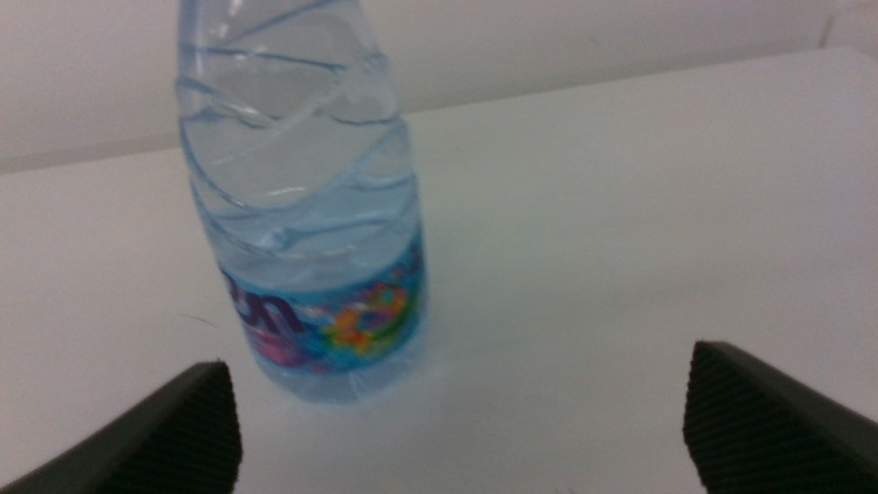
Q: hand lined up w/ the bottle to within 2.2 cm? True or false?
A: false
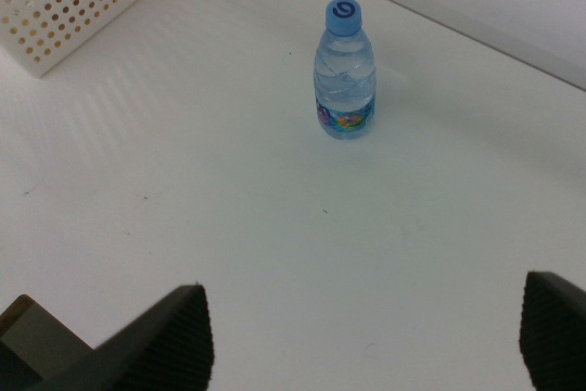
Q: hand lined up w/ the bottle to within 1 cm? True or false?
A: false
